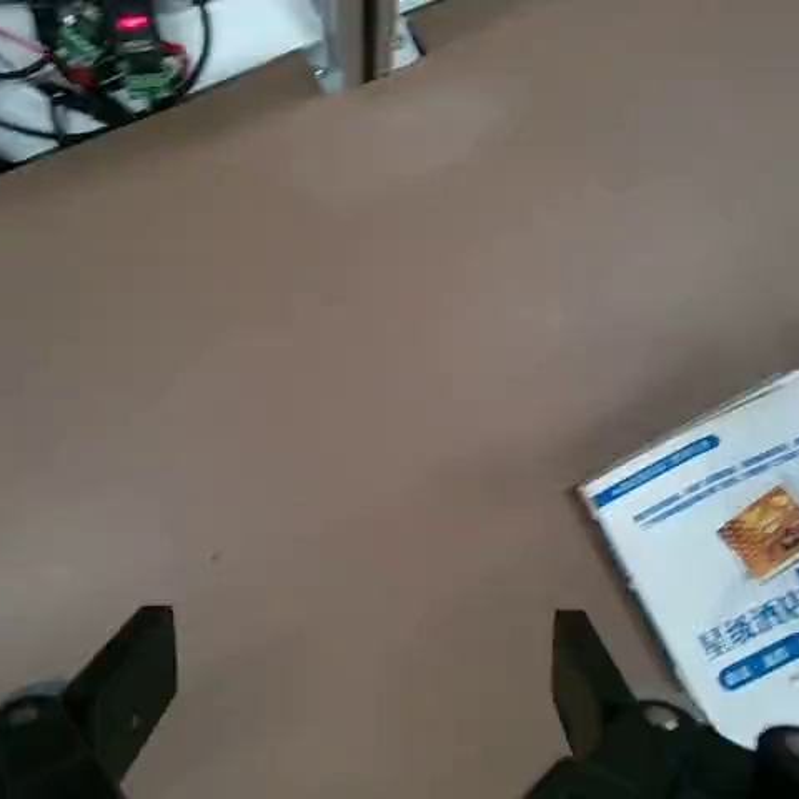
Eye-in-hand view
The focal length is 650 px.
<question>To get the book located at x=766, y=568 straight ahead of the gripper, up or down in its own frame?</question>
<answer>down</answer>
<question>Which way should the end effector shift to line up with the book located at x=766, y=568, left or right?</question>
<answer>right</answer>
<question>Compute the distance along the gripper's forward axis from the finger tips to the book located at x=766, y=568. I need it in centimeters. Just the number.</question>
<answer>26.1</answer>
